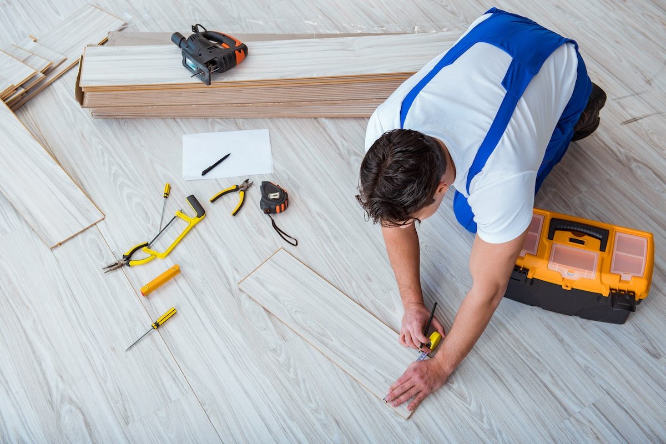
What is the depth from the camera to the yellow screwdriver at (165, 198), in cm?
239.1
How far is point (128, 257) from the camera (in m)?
2.221
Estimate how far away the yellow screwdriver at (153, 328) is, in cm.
208.0
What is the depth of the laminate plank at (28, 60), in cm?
282.0
